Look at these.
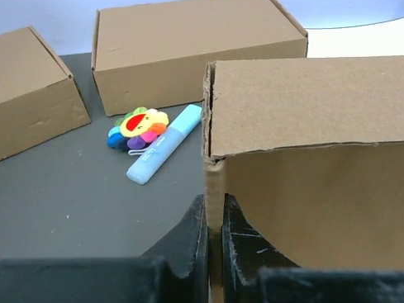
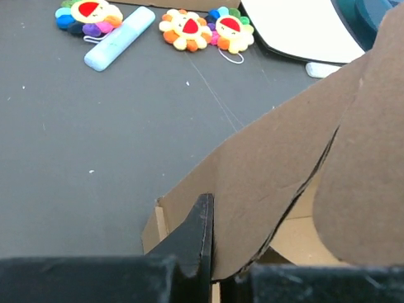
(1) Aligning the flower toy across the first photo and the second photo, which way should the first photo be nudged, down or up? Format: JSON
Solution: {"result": "up"}
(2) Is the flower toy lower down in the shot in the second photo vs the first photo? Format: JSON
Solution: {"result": "no"}
